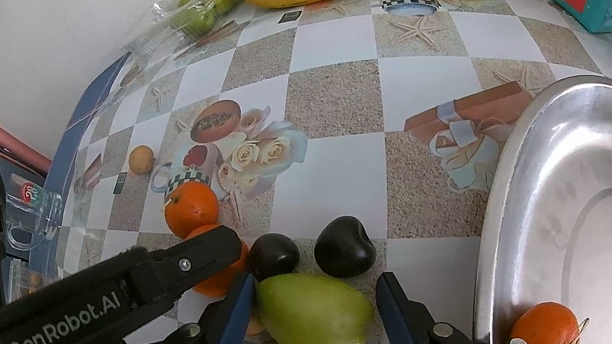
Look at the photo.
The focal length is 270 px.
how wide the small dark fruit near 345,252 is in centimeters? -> 2.7
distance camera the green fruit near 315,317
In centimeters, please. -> 9.9
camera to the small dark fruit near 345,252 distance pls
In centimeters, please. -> 11.8
